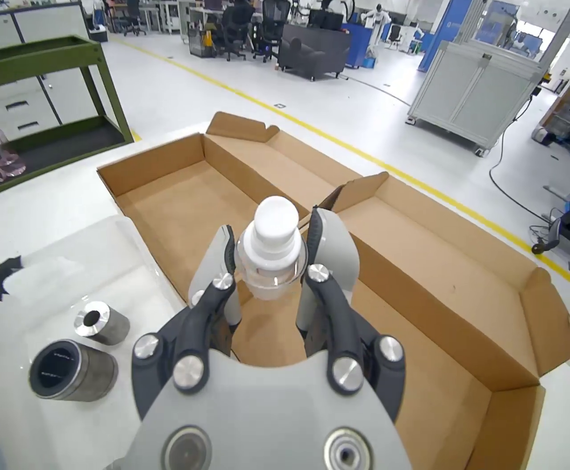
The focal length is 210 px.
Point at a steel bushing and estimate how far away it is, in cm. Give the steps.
Position in the image: (101, 322)
Edge pixels: (77, 313), (128, 332)
Apparent span = √((128 − 77)² + (332 − 313)²) = 54 px
Real span ≈ 6.0 cm
Distance = focal length × real span / apparent span = 210 × 6.0 / 54 = 23.3 cm
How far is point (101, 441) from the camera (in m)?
0.192
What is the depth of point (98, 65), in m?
0.592
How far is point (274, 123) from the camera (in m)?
1.966
